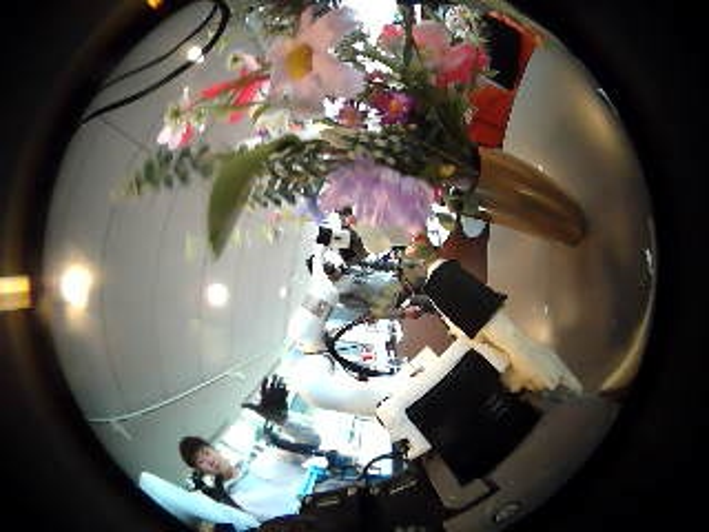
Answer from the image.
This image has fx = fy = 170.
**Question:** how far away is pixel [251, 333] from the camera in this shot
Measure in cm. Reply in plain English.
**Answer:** In camera coordinates, pixel [251, 333] has a depth of 244.9 cm.

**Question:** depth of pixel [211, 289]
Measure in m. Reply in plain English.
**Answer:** Seen from the camera, pixel [211, 289] lies at a depth of 1.684 m.

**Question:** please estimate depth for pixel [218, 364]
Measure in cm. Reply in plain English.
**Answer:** From where the picture was taken, pixel [218, 364] is about 174.3 cm away.

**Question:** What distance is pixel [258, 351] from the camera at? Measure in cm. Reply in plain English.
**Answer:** From the viewpoint of this photo, pixel [258, 351] is 262.2 cm away.

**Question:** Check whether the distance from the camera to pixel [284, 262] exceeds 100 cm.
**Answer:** yep

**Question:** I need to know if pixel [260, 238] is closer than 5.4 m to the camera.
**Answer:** yep

